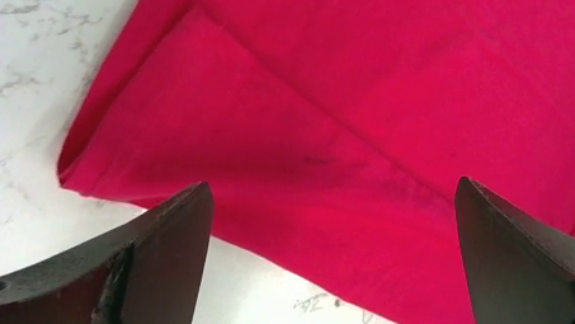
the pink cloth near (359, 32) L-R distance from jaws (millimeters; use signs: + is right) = +16
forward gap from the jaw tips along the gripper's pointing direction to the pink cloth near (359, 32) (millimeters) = 170
